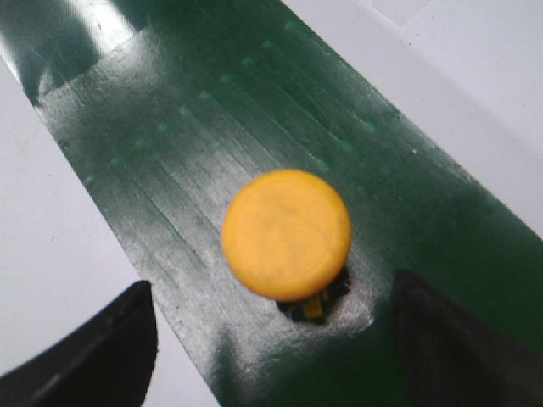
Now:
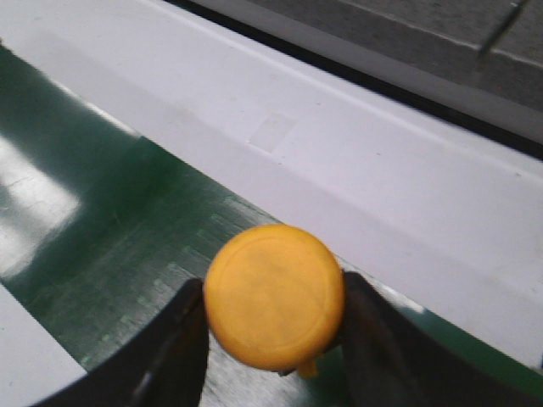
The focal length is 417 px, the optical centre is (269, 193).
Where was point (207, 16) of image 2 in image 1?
out of view
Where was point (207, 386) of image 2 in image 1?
on the gripper
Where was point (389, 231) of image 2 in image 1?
[540, 173]
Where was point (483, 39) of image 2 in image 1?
out of view
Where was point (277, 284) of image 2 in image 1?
moved
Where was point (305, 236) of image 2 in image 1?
moved
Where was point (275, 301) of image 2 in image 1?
moved
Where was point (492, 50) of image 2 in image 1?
out of view
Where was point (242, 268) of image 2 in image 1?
moved
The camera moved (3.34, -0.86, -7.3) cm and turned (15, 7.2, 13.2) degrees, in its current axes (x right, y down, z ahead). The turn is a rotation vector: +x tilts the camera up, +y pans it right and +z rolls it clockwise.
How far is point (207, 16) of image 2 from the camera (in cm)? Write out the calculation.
In image 1: out of view, so can't triangulate
Estimated depth ≈ 52.8 cm
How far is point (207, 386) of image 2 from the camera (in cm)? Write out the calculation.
In image 1: it moves with the camera, so can't triangulate
Estimated depth ≈ 6.7 cm
